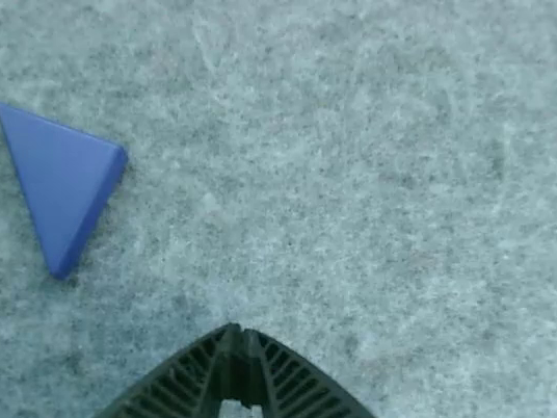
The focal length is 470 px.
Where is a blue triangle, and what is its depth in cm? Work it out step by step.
Position in the image: (58, 182)
Opposite edges: (23, 192), (127, 158)
Size in the image = sqrt((127 - 23)^2 + (192 - 158)^2) = 109 px
True size ≈ 3.4 cm
Distance from the camera = focal length * true size / size in the image = 470 * 3.4 / 109 = 14.7 cm
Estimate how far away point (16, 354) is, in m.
0.145
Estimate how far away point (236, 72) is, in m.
0.166
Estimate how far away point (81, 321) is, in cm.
14.6
